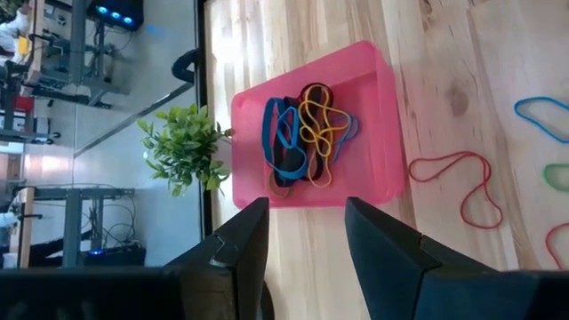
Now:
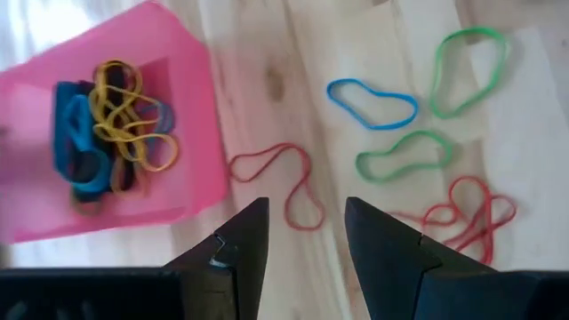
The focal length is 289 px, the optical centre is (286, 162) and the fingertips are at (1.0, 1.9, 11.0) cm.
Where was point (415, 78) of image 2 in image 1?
out of view
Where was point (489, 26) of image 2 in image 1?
out of view
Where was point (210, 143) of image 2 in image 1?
[392, 147]
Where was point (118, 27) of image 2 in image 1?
[332, 60]
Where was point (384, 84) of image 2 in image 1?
out of view
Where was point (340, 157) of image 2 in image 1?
[524, 167]
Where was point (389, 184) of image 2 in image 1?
out of view
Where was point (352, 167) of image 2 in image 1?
[539, 176]
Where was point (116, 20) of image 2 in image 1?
[333, 55]
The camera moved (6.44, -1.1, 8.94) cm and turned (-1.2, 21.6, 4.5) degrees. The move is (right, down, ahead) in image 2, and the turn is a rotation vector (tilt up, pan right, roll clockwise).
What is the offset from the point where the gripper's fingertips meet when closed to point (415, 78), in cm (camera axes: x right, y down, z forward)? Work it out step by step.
Match in image 1: out of view, so can't triangulate
Estimated depth ≈ 22.5 cm
Right of the camera = (x − centre x) × depth / focal length = (415 − 286) × 22.5 / 289 = 10.0 cm
Down from the camera = (y − centre y) × depth / focal length = (78 − 162) × 22.5 / 289 = -6.5 cm
From the fingertips = (right, down, depth) − fingertips = (10.0, -6.5, 22.5) − (1.0, 1.9, 11.0) = (9.0, -8.4, 11.5) cm
If I closed now, would that point be between the fingertips? no
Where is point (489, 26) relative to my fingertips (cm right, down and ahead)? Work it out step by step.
Match in image 1: out of view, so can't triangulate
Estimated depth ≈ 20.8 cm
Right of the camera ≈ 14.8 cm
Down from the camera ≈ -10.0 cm
From the fingertips = (right, down, depth) − fingertips = (14.8, -10.0, 20.8) − (1.0, 1.9, 11.0) = (13.8, -11.9, 9.8) cm
If I closed now, would that point be between the fingertips? no
